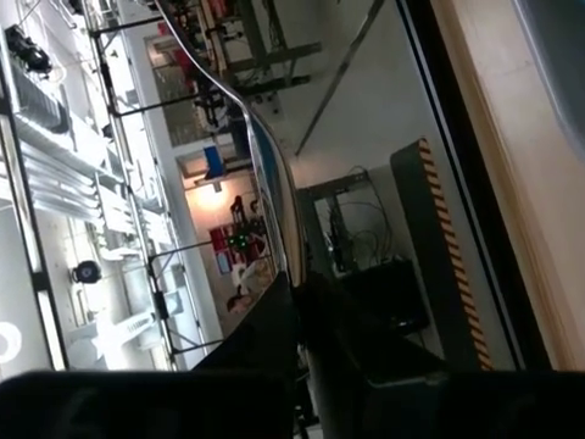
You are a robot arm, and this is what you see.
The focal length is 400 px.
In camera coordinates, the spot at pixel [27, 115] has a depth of 324.9cm.
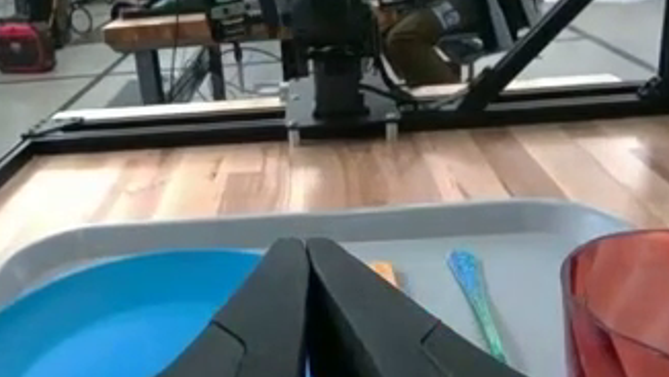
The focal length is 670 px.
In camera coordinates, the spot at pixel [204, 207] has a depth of 60.1cm.
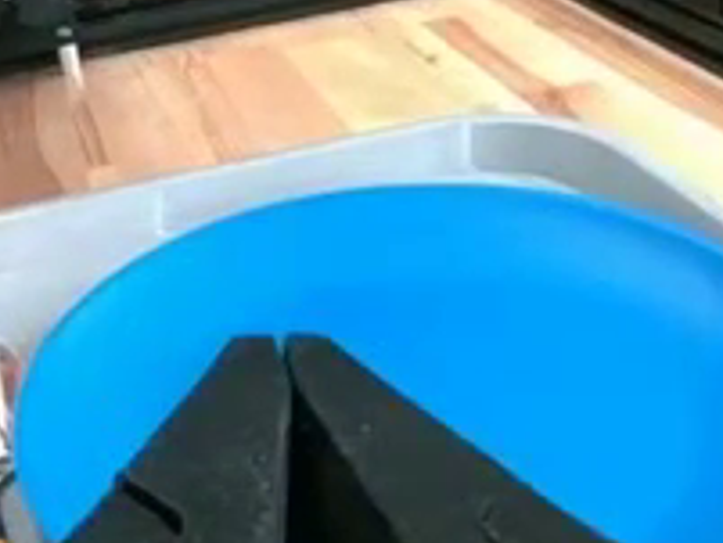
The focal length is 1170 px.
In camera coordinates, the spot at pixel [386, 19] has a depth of 72.9cm.
